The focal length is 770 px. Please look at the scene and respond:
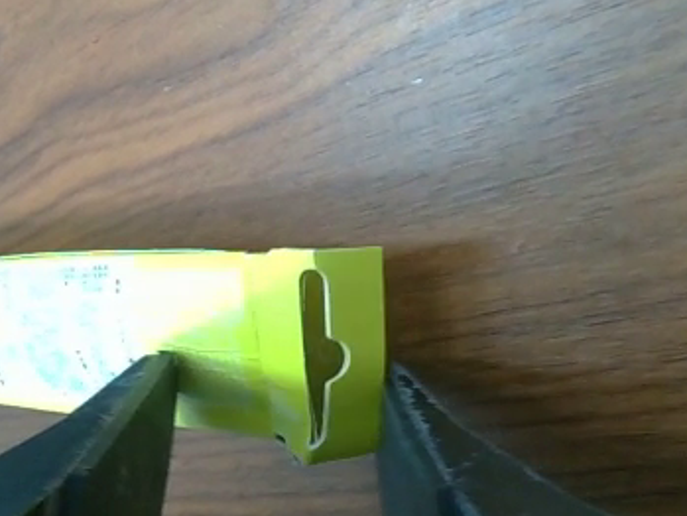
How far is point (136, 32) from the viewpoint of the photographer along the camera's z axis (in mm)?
181

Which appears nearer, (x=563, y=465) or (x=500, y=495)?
(x=500, y=495)

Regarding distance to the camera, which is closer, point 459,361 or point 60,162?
point 459,361

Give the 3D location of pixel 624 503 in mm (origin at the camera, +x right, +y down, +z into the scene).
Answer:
(51, 44, 140)

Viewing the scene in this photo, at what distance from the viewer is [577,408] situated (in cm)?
14.1

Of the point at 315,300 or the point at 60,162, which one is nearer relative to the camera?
the point at 315,300

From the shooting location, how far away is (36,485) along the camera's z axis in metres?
0.085

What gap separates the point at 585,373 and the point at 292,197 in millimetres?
70

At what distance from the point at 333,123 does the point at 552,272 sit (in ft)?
0.173

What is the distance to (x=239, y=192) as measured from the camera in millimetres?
173

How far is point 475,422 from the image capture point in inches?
6.02

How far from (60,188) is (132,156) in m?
0.031

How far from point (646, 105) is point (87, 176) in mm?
138

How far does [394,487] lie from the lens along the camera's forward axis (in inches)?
4.65

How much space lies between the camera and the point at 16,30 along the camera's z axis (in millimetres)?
204

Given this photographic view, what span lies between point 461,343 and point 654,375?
1.40 inches

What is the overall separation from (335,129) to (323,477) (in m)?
0.079

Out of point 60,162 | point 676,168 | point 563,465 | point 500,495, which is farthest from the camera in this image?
point 60,162

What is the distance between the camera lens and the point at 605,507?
0.142m

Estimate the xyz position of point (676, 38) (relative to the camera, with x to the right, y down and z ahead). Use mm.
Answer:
(52, -34, 121)

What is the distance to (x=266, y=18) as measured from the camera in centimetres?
16.1

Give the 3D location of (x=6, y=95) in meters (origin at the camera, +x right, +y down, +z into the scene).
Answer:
(-0.095, -0.046, 0.211)

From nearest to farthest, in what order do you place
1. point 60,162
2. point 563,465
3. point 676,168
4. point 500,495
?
point 500,495 < point 676,168 < point 563,465 < point 60,162
